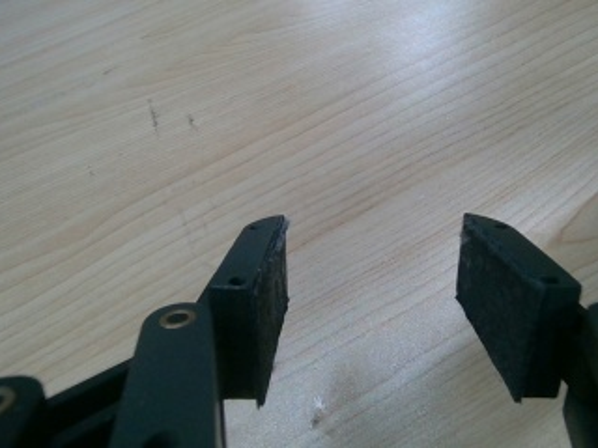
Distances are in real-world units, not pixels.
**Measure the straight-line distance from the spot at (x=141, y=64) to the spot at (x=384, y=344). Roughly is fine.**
25 cm

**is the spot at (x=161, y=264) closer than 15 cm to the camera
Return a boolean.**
False

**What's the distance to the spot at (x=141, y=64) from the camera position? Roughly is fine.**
29 cm

